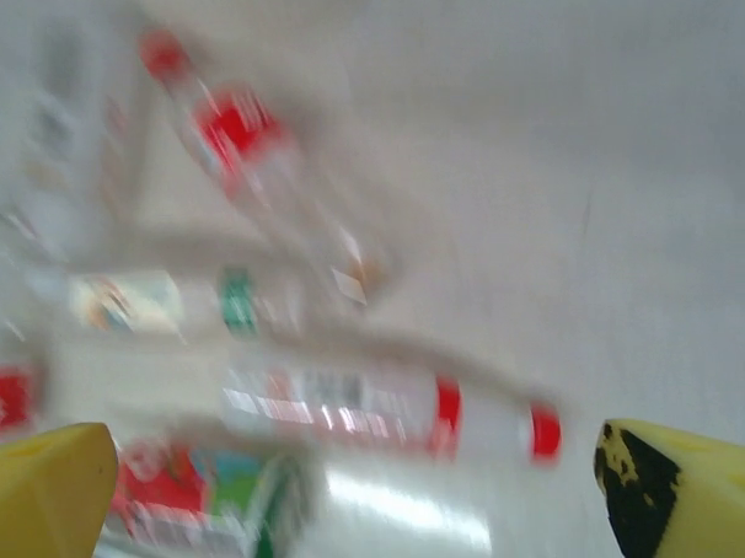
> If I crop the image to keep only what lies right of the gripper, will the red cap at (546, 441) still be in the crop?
yes
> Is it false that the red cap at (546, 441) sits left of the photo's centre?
yes
